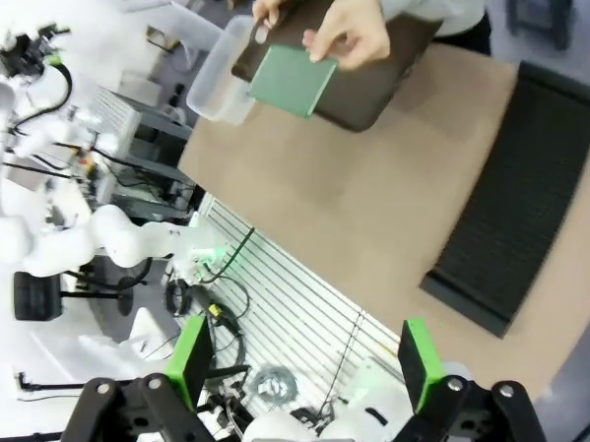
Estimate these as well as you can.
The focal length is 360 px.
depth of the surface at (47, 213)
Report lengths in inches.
95.0 in.
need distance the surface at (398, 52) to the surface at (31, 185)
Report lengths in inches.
122.2 in.
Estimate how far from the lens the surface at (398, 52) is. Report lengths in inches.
20.3 in.
